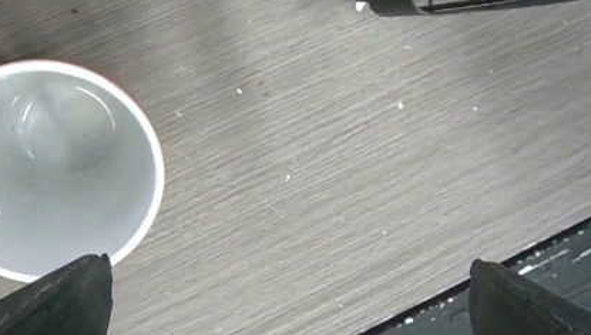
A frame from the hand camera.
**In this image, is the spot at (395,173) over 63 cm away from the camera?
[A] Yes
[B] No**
[B]

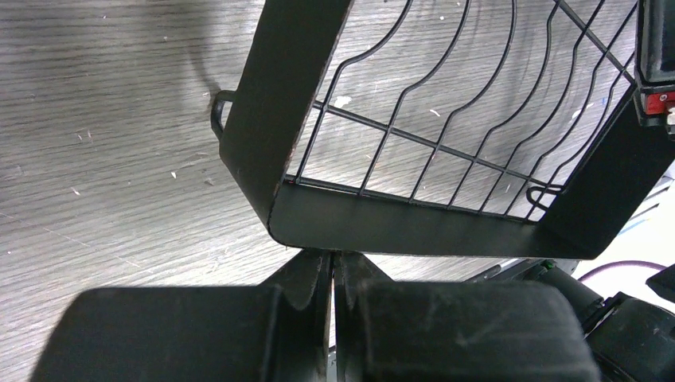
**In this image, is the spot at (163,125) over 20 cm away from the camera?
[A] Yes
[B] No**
[B]

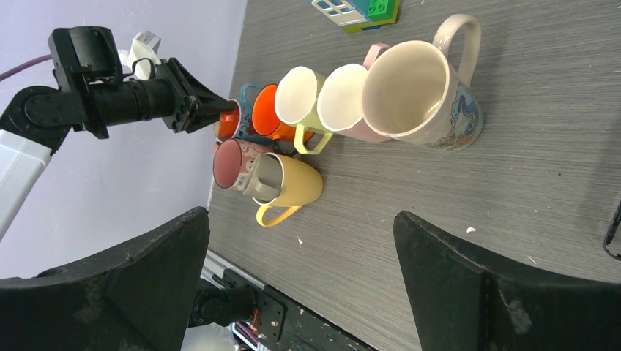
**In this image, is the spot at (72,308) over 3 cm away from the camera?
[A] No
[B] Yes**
[B]

